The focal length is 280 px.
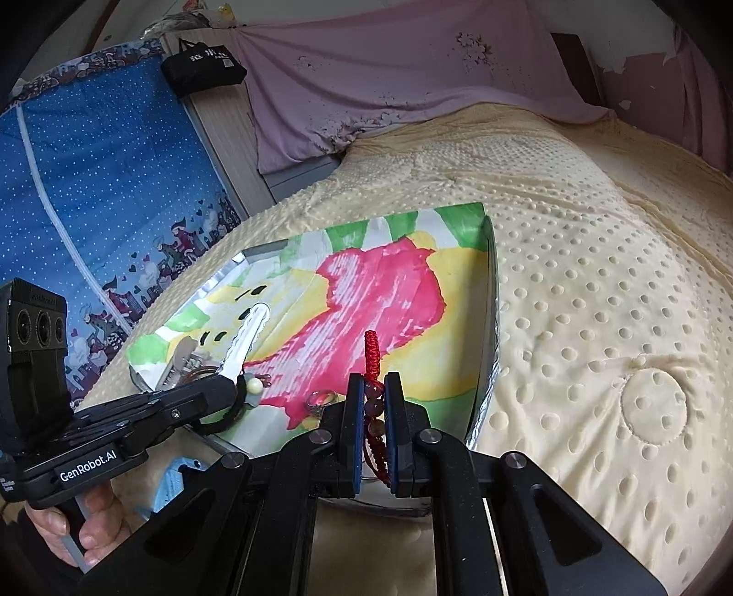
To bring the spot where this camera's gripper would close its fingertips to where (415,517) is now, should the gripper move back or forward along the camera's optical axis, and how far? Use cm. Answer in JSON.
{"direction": "back", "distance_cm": 3.3}

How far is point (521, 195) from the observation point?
1.006ft

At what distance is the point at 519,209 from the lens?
0.929ft

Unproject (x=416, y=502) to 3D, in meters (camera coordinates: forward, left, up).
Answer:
(0.099, -0.021, -0.083)

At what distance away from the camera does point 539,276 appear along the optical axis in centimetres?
19.3

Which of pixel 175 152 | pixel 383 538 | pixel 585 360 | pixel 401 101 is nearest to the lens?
pixel 383 538

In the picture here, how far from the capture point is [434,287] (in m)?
0.23

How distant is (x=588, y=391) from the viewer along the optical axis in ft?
0.37

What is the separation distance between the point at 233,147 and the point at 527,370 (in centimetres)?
155.6

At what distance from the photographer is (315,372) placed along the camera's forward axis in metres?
0.19

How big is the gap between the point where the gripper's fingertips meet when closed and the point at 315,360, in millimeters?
85

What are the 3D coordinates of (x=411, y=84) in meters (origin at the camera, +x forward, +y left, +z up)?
(1.041, -0.212, 1.100)

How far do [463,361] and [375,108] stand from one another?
1.33m

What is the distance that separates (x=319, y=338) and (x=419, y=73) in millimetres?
1485

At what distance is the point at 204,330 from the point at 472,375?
30.0cm

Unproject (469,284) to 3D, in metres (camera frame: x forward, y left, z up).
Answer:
(0.212, -0.080, 0.019)

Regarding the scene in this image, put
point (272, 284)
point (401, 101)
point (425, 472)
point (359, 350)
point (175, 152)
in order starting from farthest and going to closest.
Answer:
point (401, 101) → point (175, 152) → point (272, 284) → point (359, 350) → point (425, 472)

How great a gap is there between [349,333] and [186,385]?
127 millimetres

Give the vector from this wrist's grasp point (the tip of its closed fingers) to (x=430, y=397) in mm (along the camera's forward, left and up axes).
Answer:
(19, -34, -12)

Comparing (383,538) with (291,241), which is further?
(291,241)

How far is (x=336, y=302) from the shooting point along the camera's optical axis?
0.846 feet

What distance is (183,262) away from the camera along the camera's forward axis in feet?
2.92

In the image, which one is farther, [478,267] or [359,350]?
[478,267]

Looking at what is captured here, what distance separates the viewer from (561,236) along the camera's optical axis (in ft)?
0.71

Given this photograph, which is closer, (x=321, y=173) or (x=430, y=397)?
(x=430, y=397)

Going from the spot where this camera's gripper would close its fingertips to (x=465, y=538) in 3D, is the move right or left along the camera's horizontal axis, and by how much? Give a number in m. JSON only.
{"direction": "right", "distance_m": 0.019}

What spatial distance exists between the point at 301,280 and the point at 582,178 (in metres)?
0.43
